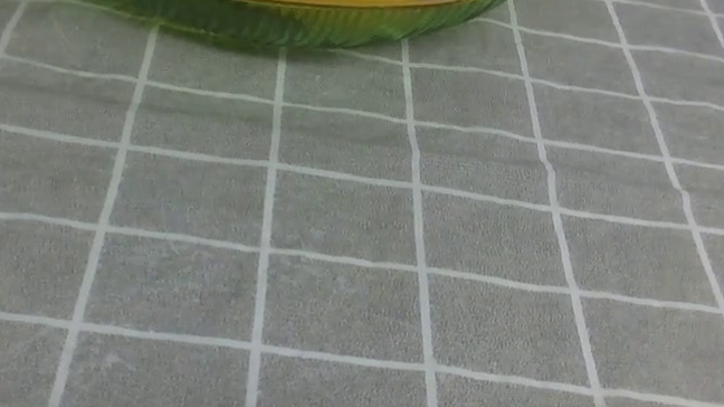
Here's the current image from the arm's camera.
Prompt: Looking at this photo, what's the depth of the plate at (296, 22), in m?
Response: 0.359 meters

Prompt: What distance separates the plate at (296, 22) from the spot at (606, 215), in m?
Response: 0.125 meters

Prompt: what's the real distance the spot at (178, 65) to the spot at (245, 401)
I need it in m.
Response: 0.151 meters

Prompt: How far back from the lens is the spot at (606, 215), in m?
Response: 0.341 meters

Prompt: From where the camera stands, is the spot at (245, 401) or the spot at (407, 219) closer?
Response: the spot at (245, 401)

